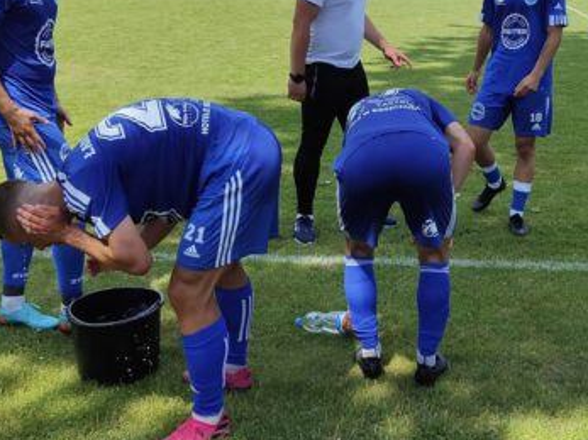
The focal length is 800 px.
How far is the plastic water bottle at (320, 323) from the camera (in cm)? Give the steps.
Opposite edges: (294, 323), (344, 323)
Actual size ~ 26.4 cm
Apparent size = 344 - 294 = 50 px
Distance = focal length * actual size / apparent size = 800 * 26.4 / 50 = 422.4 cm
